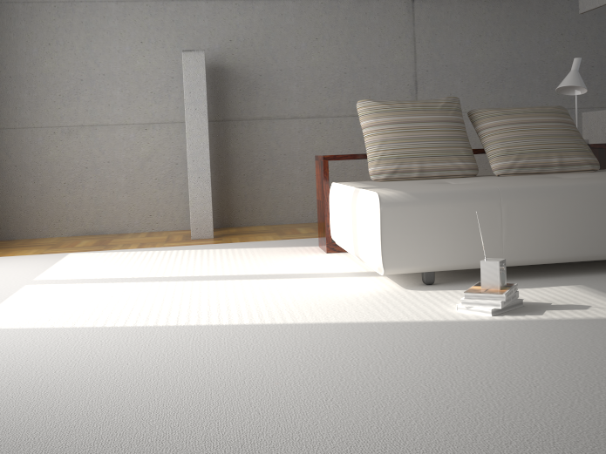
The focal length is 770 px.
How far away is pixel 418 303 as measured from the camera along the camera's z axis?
373cm

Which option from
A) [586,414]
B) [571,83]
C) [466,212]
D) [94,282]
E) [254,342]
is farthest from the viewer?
[571,83]

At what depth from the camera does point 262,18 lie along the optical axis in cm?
777

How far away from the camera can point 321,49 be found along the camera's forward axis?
25.9 feet

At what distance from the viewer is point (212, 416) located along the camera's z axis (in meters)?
2.30

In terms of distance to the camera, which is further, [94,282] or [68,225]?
[68,225]

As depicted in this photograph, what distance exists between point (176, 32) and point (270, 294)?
172 inches

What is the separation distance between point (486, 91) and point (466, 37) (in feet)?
2.02

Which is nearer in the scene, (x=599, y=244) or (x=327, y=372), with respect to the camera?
(x=327, y=372)

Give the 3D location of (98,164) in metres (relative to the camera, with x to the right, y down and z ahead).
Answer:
(-2.03, -0.63, 7.72)

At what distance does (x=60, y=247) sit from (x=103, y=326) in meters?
3.44

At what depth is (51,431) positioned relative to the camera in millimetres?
2240

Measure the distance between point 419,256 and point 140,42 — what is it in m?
4.67

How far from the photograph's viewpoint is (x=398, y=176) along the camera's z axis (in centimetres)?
532

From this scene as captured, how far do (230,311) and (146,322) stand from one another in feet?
1.33

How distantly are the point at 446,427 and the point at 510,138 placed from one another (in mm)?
3687

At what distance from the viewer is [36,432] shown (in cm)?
224

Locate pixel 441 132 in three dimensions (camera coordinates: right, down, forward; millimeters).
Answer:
(989, -677, 5435)

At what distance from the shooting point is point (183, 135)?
307 inches

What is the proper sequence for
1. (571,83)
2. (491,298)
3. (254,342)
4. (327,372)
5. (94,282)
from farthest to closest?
(571,83) → (94,282) → (491,298) → (254,342) → (327,372)

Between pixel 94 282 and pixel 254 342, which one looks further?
pixel 94 282

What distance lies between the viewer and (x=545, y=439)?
1984mm

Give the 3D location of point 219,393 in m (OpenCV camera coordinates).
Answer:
(-0.27, 0.53, 2.50)
